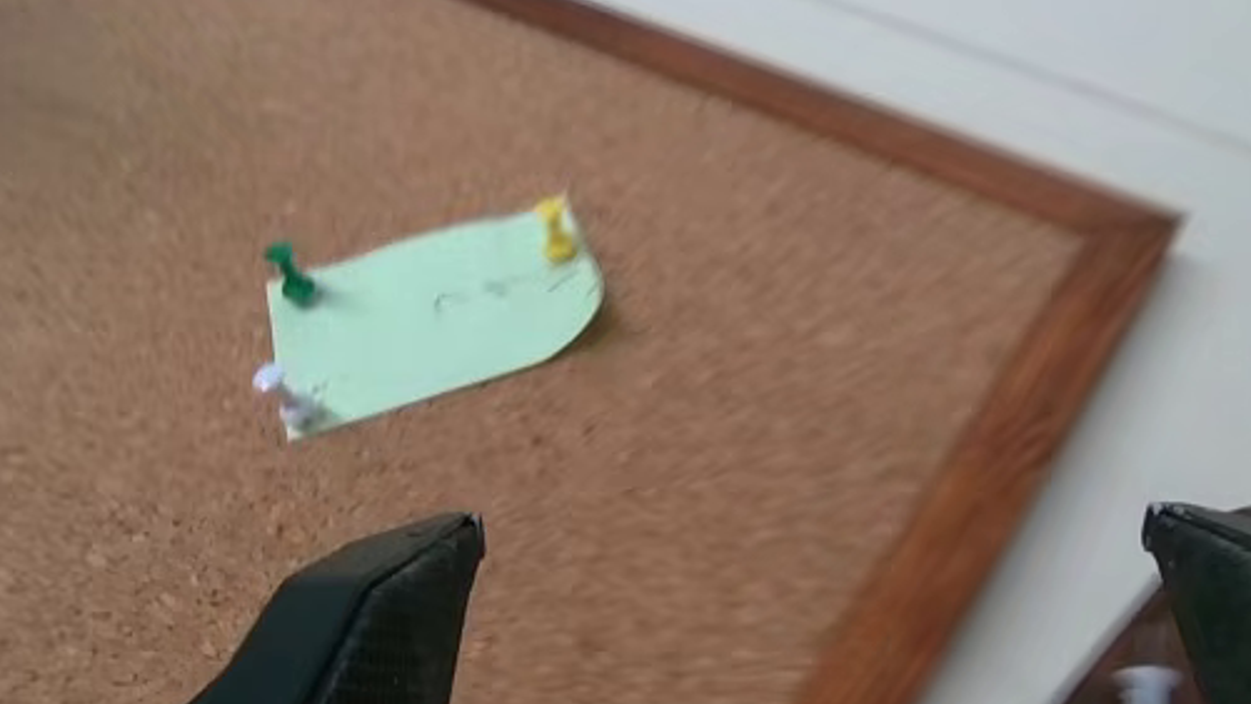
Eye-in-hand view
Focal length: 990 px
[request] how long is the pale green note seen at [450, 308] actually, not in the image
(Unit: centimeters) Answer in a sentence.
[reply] End to end, the pale green note seen at [450, 308] spans about 7.6 centimeters.
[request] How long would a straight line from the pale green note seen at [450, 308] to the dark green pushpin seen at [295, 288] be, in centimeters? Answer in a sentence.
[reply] Going straight from the pale green note seen at [450, 308] to the dark green pushpin seen at [295, 288] covers 3.6 centimeters.
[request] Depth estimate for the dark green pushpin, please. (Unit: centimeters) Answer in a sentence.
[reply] The dark green pushpin lies at roughly 22.8 centimeters from the camera.
